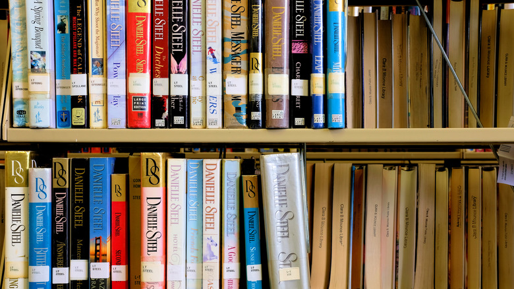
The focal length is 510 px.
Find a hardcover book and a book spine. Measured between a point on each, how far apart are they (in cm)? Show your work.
Hardcover book: pixel (79, 222), depth ≈ 79.4 cm
Book spine: pixel (17, 218), depth ≈ 79.1 cm
Difference across the image ≈ 9.5 cm
Depth difference = 79.4 - 79.1 = 0.3 cm
Straight-line distance = sqrt(difference across the image^2 + depth difference^2) = sqrt(9.5^2 + 0.3^2) = 9.5 cm
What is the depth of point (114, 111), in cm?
78.7
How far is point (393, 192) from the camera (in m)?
0.860
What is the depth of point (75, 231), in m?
0.793
